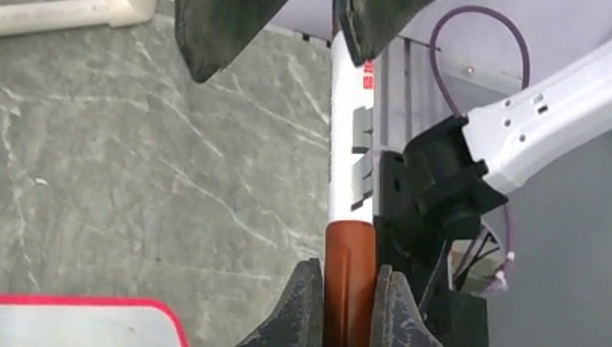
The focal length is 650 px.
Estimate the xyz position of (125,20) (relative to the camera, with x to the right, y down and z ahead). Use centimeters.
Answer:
(-17.6, -15.1, 68.3)

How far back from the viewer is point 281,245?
1.965ft

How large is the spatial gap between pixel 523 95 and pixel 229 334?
304 mm

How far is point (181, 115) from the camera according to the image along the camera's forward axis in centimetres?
65.0

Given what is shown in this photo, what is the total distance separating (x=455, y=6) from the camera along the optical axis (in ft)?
2.548

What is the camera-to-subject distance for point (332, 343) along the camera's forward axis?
0.096 m

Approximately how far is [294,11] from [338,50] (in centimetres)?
65.5

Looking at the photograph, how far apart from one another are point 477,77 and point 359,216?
2.378 feet

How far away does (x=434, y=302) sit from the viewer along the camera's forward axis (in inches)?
23.59

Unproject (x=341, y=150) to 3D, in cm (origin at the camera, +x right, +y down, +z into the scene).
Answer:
(0.8, -0.5, 14.5)

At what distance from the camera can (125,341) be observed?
450 millimetres

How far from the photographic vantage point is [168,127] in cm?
63.7

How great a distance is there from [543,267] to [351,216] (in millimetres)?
596

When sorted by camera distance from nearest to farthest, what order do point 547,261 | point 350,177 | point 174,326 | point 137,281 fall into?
1. point 350,177
2. point 174,326
3. point 137,281
4. point 547,261

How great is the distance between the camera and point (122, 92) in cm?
64.4

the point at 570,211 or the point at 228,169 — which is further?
the point at 570,211

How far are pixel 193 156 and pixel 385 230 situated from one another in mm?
193

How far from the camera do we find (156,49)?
68.9 centimetres

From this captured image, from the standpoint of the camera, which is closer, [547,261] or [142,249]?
[142,249]

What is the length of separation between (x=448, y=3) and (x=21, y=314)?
58.0 centimetres

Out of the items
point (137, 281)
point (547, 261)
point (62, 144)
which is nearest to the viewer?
point (137, 281)

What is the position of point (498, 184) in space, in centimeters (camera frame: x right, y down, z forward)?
(15.4, 0.9, 50.5)
